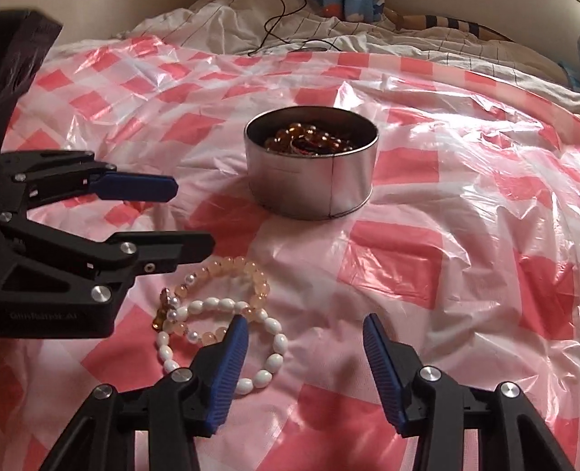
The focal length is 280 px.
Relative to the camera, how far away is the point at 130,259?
0.315 feet

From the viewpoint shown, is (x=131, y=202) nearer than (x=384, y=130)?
Yes

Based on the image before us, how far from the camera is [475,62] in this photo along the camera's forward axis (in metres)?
0.433

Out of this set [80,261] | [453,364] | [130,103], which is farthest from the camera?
[130,103]

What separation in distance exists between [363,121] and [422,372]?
191mm

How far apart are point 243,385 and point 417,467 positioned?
3.67 inches

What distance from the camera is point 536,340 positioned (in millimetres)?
105

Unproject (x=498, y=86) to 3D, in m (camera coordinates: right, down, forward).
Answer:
(0.340, -0.259, 0.317)

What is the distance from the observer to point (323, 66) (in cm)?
40.9

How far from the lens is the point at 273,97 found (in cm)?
30.9

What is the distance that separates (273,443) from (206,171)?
20.7 centimetres

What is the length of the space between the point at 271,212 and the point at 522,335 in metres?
0.181

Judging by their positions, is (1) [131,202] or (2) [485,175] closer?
(2) [485,175]

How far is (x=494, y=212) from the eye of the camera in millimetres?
153

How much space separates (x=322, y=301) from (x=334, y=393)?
48 mm

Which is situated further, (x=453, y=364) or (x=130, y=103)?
(x=130, y=103)

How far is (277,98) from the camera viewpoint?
1.008 ft

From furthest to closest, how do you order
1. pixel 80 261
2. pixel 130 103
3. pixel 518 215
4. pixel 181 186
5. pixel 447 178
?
pixel 130 103 > pixel 181 186 > pixel 447 178 > pixel 518 215 > pixel 80 261

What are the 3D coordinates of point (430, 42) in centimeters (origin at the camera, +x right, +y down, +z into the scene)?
(36.2, -52.6, 53.9)

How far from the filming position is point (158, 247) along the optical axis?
0.378ft

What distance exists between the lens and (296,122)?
233mm

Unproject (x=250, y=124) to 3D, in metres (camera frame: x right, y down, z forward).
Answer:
(-0.030, -0.085, 0.199)

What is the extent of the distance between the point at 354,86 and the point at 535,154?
25.5 centimetres
